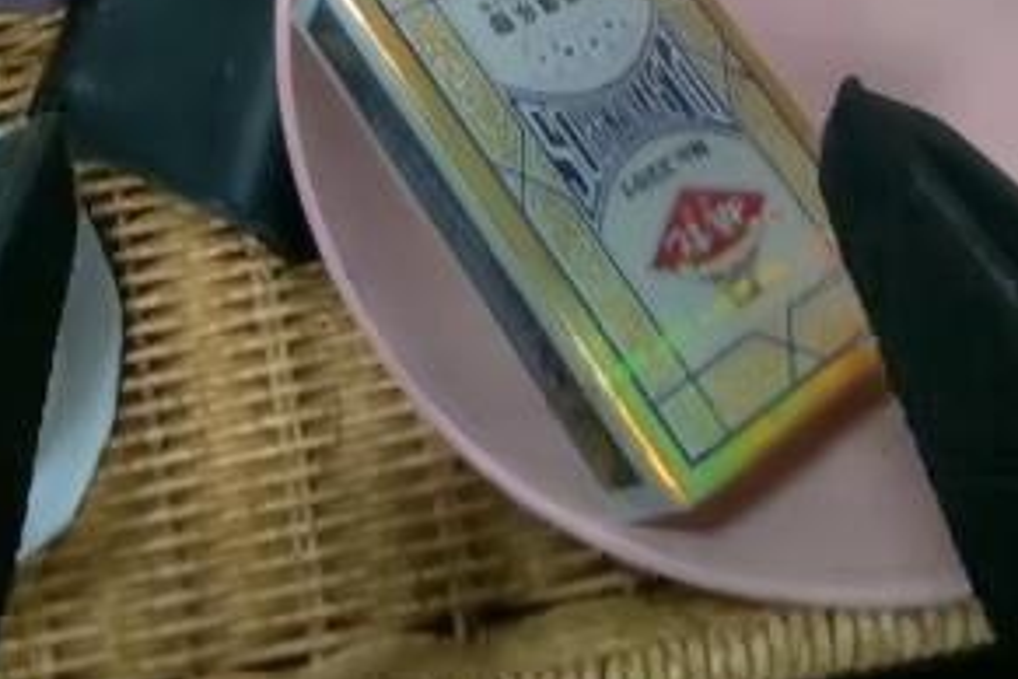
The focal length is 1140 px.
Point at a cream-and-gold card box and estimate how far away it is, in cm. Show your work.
Pixel: (617, 180)
Endpoints: (463, 267), (755, 73)
Apparent size = sqrt((755 - 463)**2 + (267 - 73)**2) = 351 px
Real size ~ 5.7 cm
Distance from the camera = focal length * real size / apparent size = 1140 * 5.7 / 351 = 18.5 cm
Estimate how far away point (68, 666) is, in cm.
21.7
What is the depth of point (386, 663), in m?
0.193
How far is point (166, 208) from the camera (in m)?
0.237
